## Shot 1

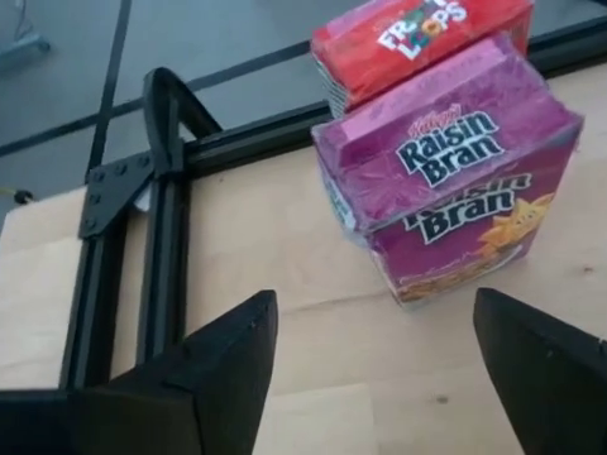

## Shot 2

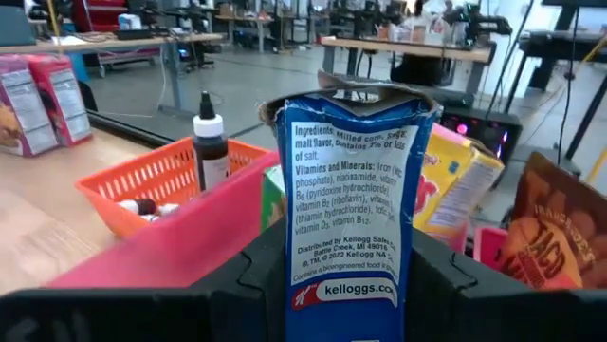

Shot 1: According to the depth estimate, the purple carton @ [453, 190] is 4.5 in from the camera.
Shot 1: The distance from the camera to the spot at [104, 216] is 11.7 in.
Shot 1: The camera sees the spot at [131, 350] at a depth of 10.3 in.
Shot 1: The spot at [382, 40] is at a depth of 5.5 in.
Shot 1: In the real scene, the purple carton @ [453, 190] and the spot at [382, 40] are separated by 2.4 in, point to point.
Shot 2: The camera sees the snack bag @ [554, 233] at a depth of 6.9 in.
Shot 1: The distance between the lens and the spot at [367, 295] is 9.1 in.
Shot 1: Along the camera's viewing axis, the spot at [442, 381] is 7.8 in out.
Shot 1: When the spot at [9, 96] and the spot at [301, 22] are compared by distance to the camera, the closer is the spot at [301, 22].
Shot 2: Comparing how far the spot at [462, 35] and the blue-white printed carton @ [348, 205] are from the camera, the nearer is the blue-white printed carton @ [348, 205].
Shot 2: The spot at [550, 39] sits 80.3 in from the camera.
